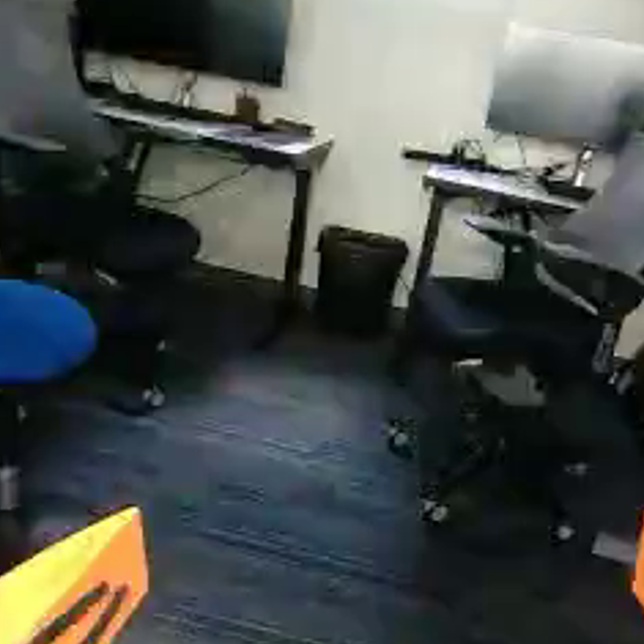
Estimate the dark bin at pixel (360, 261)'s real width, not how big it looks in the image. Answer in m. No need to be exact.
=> roughly 0.31 m
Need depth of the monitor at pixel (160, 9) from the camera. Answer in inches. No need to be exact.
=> Approximately 97 in.
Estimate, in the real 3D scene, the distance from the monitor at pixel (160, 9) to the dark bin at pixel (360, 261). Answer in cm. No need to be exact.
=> ~120 cm
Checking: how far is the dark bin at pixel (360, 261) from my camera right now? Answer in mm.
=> Roughly 2673 mm.
